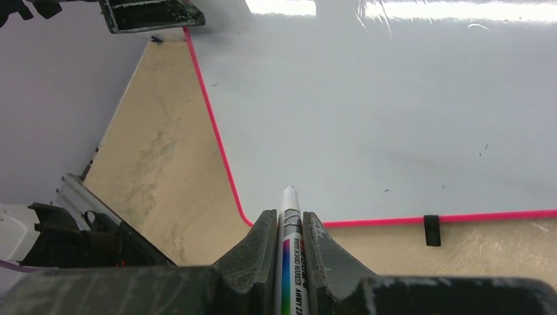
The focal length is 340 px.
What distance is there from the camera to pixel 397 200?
0.326 metres

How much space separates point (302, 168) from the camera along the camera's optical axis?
0.366m

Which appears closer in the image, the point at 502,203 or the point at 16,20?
the point at 502,203

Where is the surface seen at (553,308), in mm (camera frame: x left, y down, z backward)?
(-25, 14, -30)

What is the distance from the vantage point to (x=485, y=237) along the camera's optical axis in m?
0.306

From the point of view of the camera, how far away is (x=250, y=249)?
9.6 centimetres

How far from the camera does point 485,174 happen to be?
28.2cm

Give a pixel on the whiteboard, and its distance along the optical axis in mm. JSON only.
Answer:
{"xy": [405, 99], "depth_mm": 297}

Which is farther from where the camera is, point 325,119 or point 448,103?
point 325,119

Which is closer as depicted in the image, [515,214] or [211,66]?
[515,214]

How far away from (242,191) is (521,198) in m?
0.284

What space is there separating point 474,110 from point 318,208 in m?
0.180

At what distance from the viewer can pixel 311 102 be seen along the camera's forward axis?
0.339 metres

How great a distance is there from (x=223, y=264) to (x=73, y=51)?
2.589 ft

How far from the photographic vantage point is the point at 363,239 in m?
0.371

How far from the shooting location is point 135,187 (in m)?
0.637

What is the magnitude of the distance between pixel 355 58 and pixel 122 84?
665 mm

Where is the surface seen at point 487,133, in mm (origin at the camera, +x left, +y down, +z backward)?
(-173, -20, -274)

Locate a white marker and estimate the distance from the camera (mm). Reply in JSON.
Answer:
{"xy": [291, 278], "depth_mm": 99}
